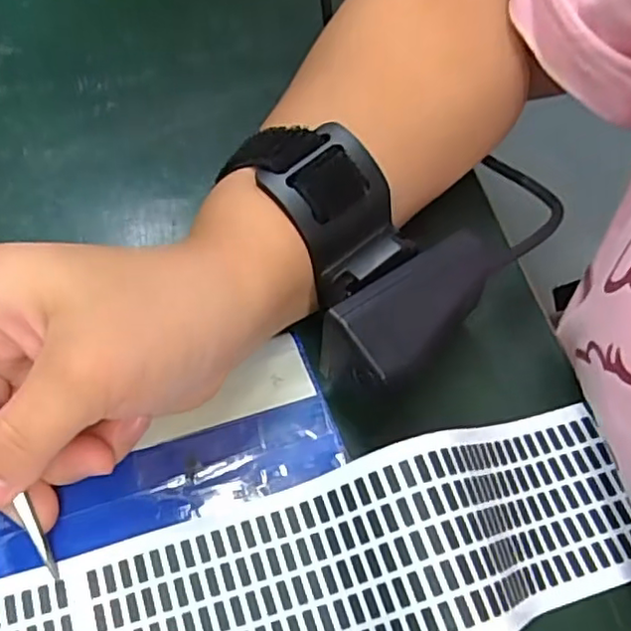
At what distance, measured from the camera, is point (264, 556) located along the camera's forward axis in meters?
0.204

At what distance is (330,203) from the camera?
0.219m

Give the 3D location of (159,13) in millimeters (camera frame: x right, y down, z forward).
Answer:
(-85, -160, 364)

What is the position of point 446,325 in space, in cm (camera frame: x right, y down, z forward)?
(4.5, 0.4, 23.2)

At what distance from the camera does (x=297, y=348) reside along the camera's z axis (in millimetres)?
253

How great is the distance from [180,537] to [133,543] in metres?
0.015

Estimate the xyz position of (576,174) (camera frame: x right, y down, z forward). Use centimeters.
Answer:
(19.1, -10.1, 50.8)

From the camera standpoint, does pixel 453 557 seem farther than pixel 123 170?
No

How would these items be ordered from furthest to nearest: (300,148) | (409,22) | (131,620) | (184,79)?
1. (184,79)
2. (409,22)
3. (300,148)
4. (131,620)

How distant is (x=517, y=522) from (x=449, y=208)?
13.4 cm

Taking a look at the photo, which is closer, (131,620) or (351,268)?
(131,620)

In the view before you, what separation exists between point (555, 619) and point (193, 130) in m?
0.256

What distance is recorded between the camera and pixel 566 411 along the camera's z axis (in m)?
0.256

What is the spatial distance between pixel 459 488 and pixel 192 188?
17.3 centimetres

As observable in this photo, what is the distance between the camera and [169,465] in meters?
0.222

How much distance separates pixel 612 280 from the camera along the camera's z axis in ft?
0.773

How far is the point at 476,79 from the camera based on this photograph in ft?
0.875

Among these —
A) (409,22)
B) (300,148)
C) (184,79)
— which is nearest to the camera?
(300,148)

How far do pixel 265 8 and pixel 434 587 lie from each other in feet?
1.013

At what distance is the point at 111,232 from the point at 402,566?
0.183 meters

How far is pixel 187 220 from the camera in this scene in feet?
0.946

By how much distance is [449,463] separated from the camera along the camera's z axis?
21.2 centimetres
